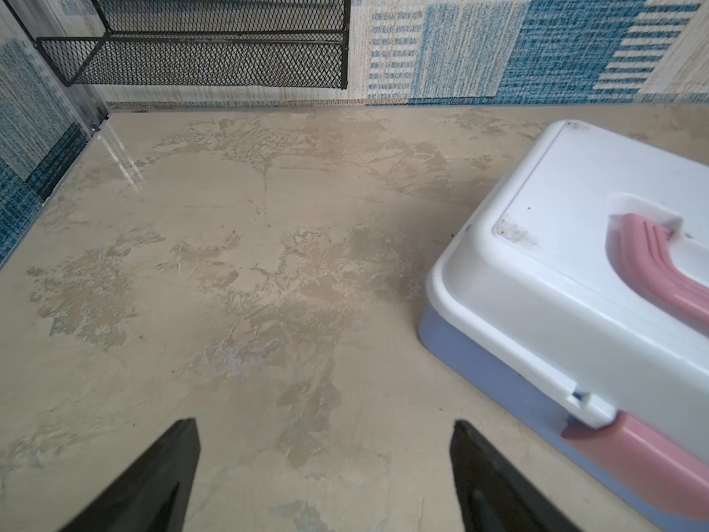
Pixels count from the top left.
1. What's the left-right, up-down, front-back correction to get the jaws on the pink latch @ (x=657, y=471)?
Right: 15.6cm, down: 5.6cm, forward: 2.3cm.
2. you're the gripper. is the pink handle @ (x=680, y=292) less than 37cm from your fingertips? Yes or no?
Yes.
3. Which way should the end effector shift to line up with the white lid @ (x=587, y=189), left or right?
Right.
4. Up-down offset from the TCP line to the white lid @ (x=587, y=189), per the wrist camera?
Up: 4.7cm.
